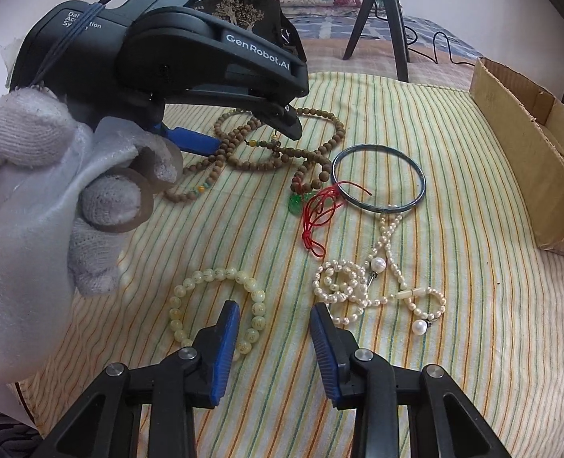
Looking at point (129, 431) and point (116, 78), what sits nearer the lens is point (129, 431).
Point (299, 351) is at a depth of 11.1 cm.
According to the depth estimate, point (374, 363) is 6.6 cm from the camera.
